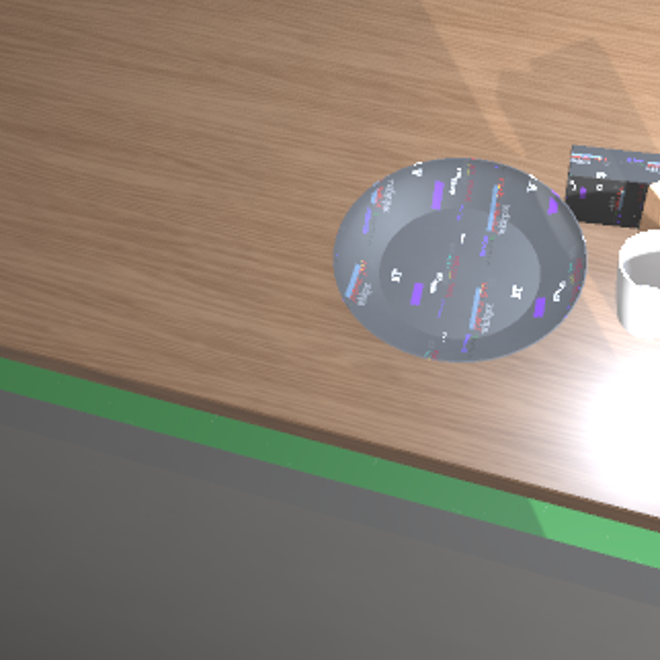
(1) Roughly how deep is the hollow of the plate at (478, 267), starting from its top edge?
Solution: 3 centimeters
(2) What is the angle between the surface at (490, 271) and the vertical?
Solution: 90 degrees
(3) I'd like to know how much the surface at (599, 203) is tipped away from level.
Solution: 90 degrees
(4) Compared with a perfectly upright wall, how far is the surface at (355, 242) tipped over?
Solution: 55 degrees
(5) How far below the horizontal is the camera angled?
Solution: 57 degrees
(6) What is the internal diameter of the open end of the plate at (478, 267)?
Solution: 26 centimeters
